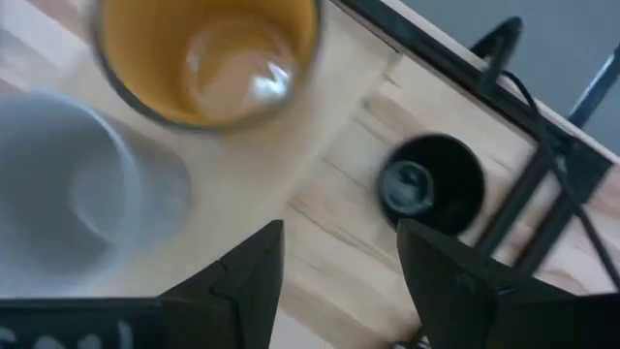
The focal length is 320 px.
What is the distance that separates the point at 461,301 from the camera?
69mm

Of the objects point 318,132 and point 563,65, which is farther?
point 563,65

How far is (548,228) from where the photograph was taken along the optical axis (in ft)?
1.263

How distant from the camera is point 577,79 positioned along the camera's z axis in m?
1.208

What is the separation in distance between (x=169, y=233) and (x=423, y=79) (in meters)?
0.344

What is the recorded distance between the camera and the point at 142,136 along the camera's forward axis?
24.5 cm

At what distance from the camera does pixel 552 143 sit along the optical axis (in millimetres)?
380

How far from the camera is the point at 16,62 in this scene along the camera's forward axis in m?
0.392

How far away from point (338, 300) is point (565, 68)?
138.3 centimetres

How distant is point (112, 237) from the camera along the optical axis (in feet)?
0.794

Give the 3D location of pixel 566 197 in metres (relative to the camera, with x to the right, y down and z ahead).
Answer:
(0.315, 0.025, 0.385)

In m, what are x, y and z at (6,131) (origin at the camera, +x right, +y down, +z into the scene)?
(-0.168, -0.025, 0.171)

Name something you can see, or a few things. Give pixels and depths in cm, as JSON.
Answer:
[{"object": "black rail", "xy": [521, 190], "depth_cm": 38.3}, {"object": "glossy black mug", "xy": [432, 184], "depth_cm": 38.8}]

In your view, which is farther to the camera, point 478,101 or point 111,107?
point 478,101

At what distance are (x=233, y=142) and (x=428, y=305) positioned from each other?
19.6 cm

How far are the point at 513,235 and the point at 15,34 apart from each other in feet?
2.227

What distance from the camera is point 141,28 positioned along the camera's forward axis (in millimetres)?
178

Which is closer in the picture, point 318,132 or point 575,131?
point 318,132
